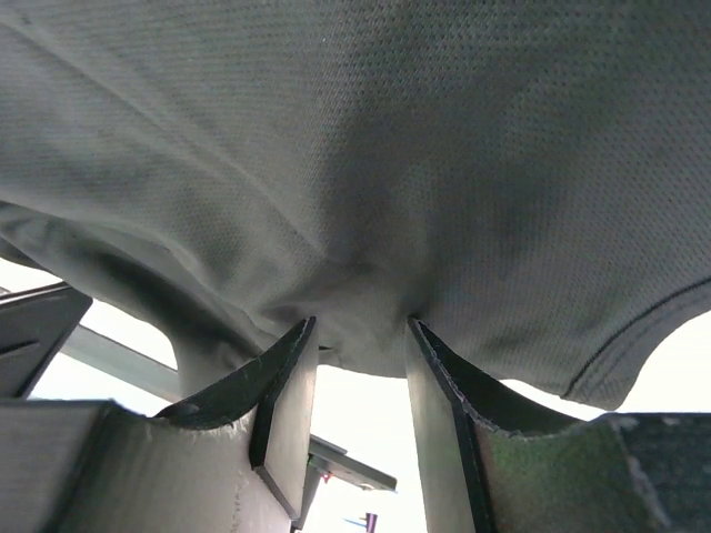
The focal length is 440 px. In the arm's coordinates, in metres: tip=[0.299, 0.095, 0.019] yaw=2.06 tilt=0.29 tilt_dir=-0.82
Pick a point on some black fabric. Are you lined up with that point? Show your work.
Black fabric: pixel (236, 171)
Going straight down, the gripper lands at: (363, 317)
Error right in the image: about -0.037 m
Error up in the image: about 0.052 m
Image right, in the arm's axes = (cos(yaw), sin(yaw)) = (cos(2.06), sin(2.06)) = (-0.470, 0.883)
Image up, in the arm's axes = (-sin(yaw), cos(yaw)) = (-0.883, -0.470)
Move = error right * image right + error up * image up = -0.037 * (-0.470, 0.883) + 0.052 * (-0.883, -0.470) = (-0.029, -0.057) m
New position = tip + move = (0.299, 0.095) + (-0.029, -0.057) = (0.270, 0.038) m
Length of the move = sqrt((-0.029)^2 + (-0.057)^2) = 0.064 m
Lined up (within 0.02 m)? 0.064 >= 0.02, so no
